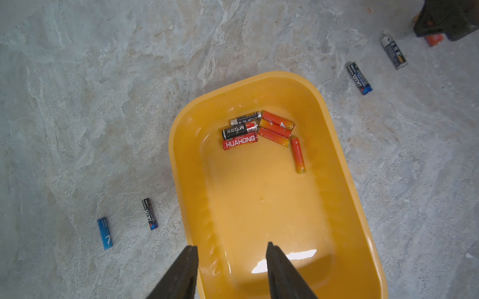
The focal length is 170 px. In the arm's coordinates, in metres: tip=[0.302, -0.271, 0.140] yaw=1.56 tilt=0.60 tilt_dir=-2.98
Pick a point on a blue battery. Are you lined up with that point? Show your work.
Blue battery: pixel (102, 221)
Spot straight below the gripper: (245, 208)
Gap right in the picture: about -0.207 m
Gap up in the picture: about -0.020 m
Picture right, in the arm's axes = (cos(yaw), sin(yaw)) = (cos(1.56), sin(1.56)) = (0.011, 1.000)
Picture up, in the arm's axes = (-sin(yaw), cos(yaw)) = (-1.000, 0.011)
Move = gap right * picture right + gap up * picture up = -0.207 * (0.011, 1.000) + (-0.020) * (-1.000, 0.011) = (0.018, -0.207) m
New position = tip + move = (0.302, -0.271) + (0.018, -0.207) = (0.320, -0.478) m
Distance to move = sqrt(0.018^2 + (-0.207)^2) = 0.208 m
Lined up (within 0.02 m)? 0.208 >= 0.02, so no
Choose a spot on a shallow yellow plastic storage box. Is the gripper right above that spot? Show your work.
Shallow yellow plastic storage box: pixel (248, 202)
Spot straight below the gripper: (245, 208)
Gap right in the picture: about 0.003 m
Gap up in the picture: about 0.006 m
Picture right, in the arm's axes = (cos(yaw), sin(yaw)) = (cos(1.56), sin(1.56)) = (0.011, 1.000)
Picture up, in the arm's axes = (-sin(yaw), cos(yaw)) = (-1.000, 0.011)
Move = gap right * picture right + gap up * picture up = 0.003 * (0.011, 1.000) + 0.006 * (-1.000, 0.011) = (-0.006, 0.003) m
New position = tip + move = (0.302, -0.271) + (-0.006, 0.003) = (0.296, -0.268) m
Distance to move = sqrt((-0.006)^2 + 0.003^2) = 0.007 m
Lined up (within 0.02 m)? 0.007 < 0.02, so yes
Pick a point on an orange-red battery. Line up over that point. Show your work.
Orange-red battery: pixel (263, 132)
Spot straight below the gripper: (245, 208)
Gap right in the picture: about 0.025 m
Gap up in the picture: about 0.092 m
Picture right, in the arm's axes = (cos(yaw), sin(yaw)) = (cos(1.56), sin(1.56)) = (0.011, 1.000)
Picture up, in the arm's axes = (-sin(yaw), cos(yaw)) = (-1.000, 0.011)
Move = gap right * picture right + gap up * picture up = 0.025 * (0.011, 1.000) + 0.092 * (-1.000, 0.011) = (-0.092, 0.026) m
New position = tip + move = (0.302, -0.271) + (-0.092, 0.026) = (0.210, -0.245) m
Distance to move = sqrt((-0.092)^2 + 0.026^2) = 0.096 m
Lined up before moving (within 0.02 m)? 0.096 >= 0.02, so no
